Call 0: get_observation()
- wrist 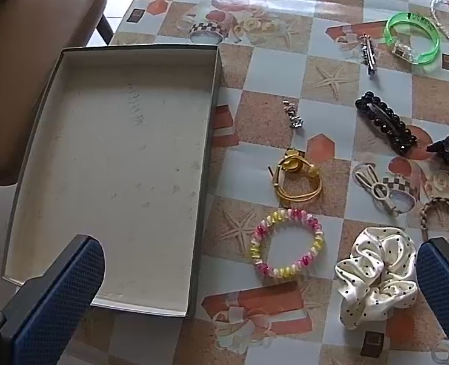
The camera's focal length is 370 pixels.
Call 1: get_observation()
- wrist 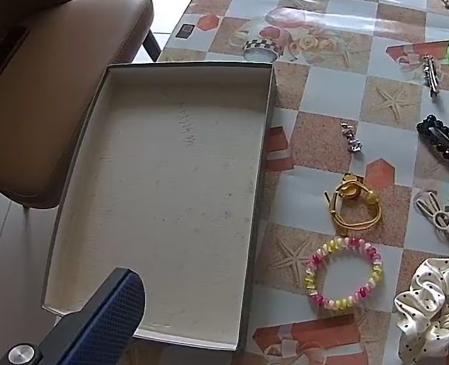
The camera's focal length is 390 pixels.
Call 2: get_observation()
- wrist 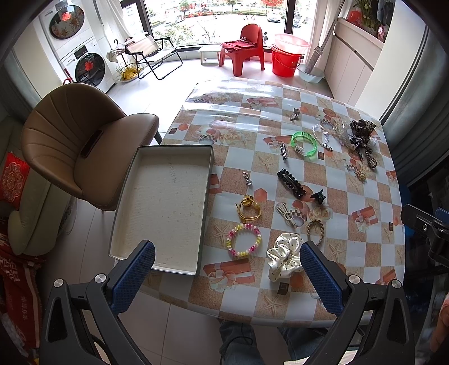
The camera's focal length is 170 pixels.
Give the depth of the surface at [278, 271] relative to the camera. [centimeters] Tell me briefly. The surface at [278, 271] sits about 28.2 centimetres away.
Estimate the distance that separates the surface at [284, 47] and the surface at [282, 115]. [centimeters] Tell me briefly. roughly 140.7 centimetres
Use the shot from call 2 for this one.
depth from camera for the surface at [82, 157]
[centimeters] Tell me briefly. About 63.6 centimetres from the camera.
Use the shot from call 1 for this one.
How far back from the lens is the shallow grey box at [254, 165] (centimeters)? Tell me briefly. It's 40.0 centimetres away.
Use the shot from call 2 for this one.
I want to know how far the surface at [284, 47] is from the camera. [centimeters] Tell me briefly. I'd estimate 117.8 centimetres.
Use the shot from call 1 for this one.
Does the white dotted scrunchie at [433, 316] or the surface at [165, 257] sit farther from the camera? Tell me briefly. The farther one is the surface at [165, 257].
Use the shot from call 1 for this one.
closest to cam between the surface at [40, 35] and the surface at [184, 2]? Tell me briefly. Looks like the surface at [40, 35].
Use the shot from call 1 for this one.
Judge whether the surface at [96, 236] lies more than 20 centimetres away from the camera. Yep
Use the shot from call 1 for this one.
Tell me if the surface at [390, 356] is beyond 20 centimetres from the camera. Yep
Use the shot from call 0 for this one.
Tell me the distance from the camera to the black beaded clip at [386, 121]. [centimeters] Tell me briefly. It's roughly 38.1 centimetres from the lens.
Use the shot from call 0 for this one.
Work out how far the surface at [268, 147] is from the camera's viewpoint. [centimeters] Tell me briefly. Roughly 39.8 centimetres from the viewpoint.
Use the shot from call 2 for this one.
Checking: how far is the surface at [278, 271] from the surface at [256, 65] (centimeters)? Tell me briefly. It comes to 211.2 centimetres.
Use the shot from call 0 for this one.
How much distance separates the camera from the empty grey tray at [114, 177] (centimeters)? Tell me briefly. Around 40.2 centimetres.
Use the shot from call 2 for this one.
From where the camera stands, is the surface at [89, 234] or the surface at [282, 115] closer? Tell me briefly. The surface at [282, 115] is nearer.
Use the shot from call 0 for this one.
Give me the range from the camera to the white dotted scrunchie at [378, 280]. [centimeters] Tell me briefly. Close to 32.8 centimetres.
